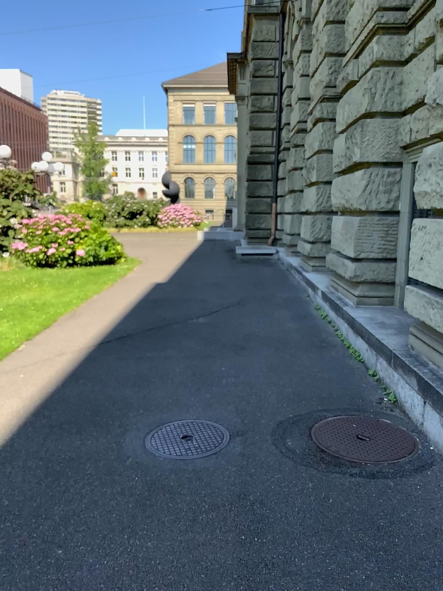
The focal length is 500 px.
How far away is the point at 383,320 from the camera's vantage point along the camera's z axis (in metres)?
4.53

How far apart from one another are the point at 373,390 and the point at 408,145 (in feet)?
7.89

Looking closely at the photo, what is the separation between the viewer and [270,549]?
2141mm

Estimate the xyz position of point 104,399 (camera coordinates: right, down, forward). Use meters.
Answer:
(-0.89, 0.84, 3.77)

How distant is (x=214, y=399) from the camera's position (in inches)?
148

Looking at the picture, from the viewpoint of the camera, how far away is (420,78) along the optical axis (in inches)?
179

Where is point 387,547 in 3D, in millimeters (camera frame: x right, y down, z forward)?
(724, 1118, 2148)

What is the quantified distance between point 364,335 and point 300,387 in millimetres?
918

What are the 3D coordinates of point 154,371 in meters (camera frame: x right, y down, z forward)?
(-0.58, 0.72, 4.34)

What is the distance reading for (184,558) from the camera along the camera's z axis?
6.90 ft

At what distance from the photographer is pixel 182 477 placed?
2.70 meters

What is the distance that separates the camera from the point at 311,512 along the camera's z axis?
7.79 feet

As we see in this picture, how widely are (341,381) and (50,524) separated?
254cm

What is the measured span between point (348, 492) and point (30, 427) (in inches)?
82.4

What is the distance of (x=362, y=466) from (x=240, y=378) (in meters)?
1.54

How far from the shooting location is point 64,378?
4.20 metres

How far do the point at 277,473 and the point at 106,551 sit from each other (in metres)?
0.99

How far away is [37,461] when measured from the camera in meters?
2.88
